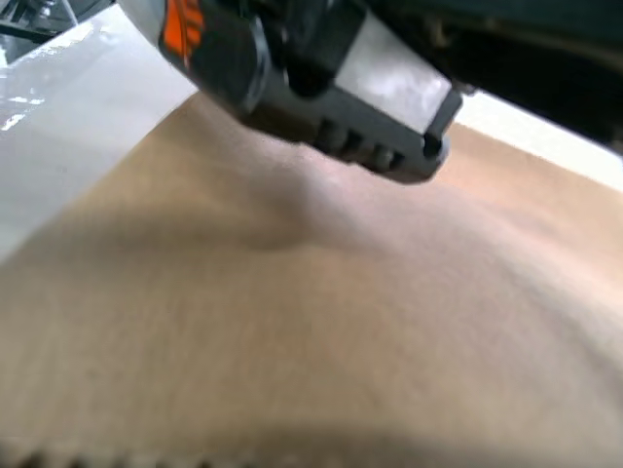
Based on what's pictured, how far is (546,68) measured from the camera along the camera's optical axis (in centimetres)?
6.3

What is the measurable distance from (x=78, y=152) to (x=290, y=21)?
6.55 inches

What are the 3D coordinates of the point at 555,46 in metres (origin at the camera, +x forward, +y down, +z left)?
(0.061, -0.030, -0.040)

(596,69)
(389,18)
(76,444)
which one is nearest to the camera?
(596,69)

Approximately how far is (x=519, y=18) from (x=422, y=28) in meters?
0.02

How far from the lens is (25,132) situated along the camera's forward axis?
19.8 cm

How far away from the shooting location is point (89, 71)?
254 mm

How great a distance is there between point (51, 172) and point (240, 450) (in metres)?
0.16

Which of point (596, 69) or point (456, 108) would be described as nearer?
point (596, 69)

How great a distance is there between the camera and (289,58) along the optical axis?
83mm

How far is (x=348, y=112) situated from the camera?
0.286ft

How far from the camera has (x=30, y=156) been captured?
189mm

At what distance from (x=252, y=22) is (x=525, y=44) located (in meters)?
0.05

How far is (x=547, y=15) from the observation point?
0.202 feet

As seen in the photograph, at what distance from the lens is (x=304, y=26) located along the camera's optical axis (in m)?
0.08

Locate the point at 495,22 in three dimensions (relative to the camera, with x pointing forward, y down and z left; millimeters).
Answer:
(66, -37, -33)

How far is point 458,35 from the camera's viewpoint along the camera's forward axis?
0.07 m

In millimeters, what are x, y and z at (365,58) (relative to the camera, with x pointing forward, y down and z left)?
(84, -39, -13)

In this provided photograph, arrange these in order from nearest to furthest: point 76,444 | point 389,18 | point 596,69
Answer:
point 596,69 → point 389,18 → point 76,444

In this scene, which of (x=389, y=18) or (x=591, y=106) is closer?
(x=591, y=106)

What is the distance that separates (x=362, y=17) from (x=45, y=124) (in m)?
0.20

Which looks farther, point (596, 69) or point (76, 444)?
point (76, 444)
